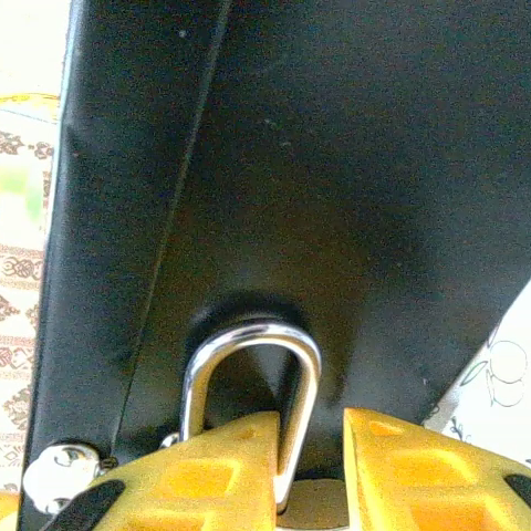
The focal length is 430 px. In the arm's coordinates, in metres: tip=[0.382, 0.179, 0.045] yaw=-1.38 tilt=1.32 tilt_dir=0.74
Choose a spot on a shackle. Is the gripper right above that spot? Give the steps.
Shackle: at (252, 332)
Where the gripper would land: (312, 429)
Error right in the picture ≈ 0.021 m, after correcting for the viewing angle (in raw pixels, the point is left of the landing spot)
Error up in the picture ≈ 0.011 m
Picture right, in the arm's axes = (cos(yaw), sin(yaw)) = (cos(-1.38), sin(-1.38)) = (0.190, -0.982)
Picture up, in the arm's axes = (-sin(yaw), cos(yaw)) = (0.982, 0.190)
Move = error right * picture right + error up * picture up = 0.021 * (0.190, -0.982) + 0.011 * (0.982, 0.190) = (0.015, -0.019) m
New position = tip + move = (0.382, 0.179) + (0.015, -0.019) = (0.397, 0.160) m
Length of the move = sqrt(0.015^2 + (-0.019)^2) = 0.024 m
Lined up (within 0.02 m)? 0.024 >= 0.02, so no
